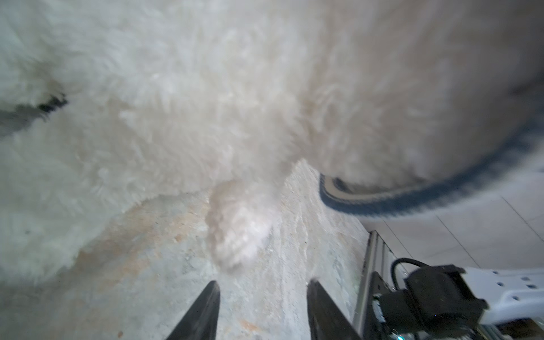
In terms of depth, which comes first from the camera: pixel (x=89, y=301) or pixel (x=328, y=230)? pixel (x=89, y=301)
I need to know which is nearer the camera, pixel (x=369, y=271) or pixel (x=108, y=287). pixel (x=108, y=287)
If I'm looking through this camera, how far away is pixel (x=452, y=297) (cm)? 28.8
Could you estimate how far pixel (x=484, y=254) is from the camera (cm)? 53.3
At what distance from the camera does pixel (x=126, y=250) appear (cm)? 18.3
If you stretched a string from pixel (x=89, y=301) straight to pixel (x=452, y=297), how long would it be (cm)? 45.5
